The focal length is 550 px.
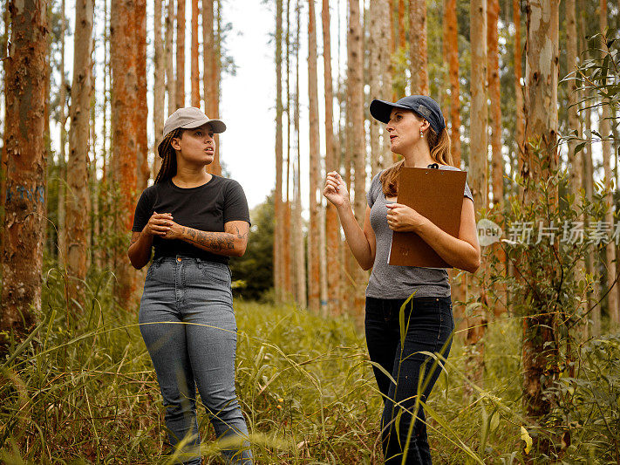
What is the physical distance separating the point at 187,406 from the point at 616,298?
33.8ft

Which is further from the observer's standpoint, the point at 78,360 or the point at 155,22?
the point at 155,22

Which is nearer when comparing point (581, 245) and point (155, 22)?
point (581, 245)

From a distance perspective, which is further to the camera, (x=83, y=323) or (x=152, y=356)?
(x=83, y=323)

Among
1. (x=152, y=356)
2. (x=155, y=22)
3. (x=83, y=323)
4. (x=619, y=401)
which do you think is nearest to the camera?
(x=152, y=356)

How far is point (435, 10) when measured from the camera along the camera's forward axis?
19.7 meters

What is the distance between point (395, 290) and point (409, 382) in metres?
0.39

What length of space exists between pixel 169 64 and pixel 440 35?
850cm

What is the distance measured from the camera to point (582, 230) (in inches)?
121

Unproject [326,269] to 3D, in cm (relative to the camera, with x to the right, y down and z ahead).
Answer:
(57, 126, 1904)

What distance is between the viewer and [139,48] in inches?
282

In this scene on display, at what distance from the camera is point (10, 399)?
2.83 meters

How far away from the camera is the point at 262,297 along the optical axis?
24.2 metres

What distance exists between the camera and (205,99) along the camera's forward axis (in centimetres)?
1550

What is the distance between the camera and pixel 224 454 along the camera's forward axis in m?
2.59

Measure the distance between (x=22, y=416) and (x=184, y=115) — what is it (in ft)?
5.05

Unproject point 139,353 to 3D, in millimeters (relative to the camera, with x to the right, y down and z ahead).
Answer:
(-1277, 911, 4186)

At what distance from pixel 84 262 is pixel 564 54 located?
60.3 feet

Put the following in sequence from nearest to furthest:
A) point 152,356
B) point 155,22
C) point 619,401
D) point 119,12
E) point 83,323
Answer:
1. point 152,356
2. point 619,401
3. point 83,323
4. point 119,12
5. point 155,22

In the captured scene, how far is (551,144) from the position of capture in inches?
134

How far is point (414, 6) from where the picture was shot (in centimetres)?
741

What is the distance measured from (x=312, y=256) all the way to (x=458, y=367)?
11147 millimetres

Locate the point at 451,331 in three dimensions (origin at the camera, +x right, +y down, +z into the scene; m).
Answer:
(0.60, 0.42, 2.35)
